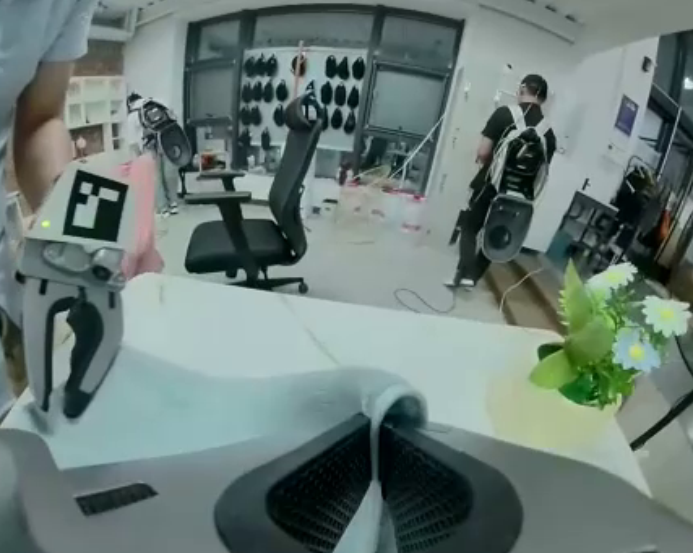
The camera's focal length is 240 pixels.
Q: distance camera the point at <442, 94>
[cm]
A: 234.4 cm.
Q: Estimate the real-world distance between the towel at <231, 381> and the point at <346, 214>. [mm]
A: 2622 mm.
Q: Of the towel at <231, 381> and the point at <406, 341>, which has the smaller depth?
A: The towel at <231, 381>.
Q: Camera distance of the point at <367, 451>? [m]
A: 0.092 m.
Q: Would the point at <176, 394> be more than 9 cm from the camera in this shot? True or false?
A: True.
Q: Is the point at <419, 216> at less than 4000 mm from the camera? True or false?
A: True.
